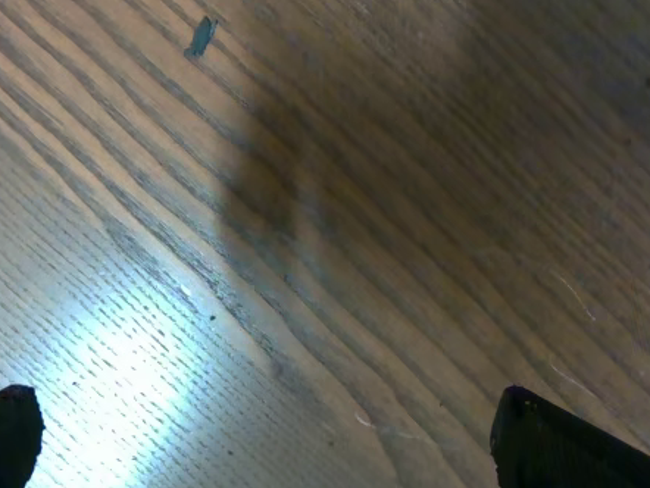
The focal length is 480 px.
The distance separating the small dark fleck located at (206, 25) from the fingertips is 129 mm.
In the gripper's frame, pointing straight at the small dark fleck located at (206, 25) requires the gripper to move up.
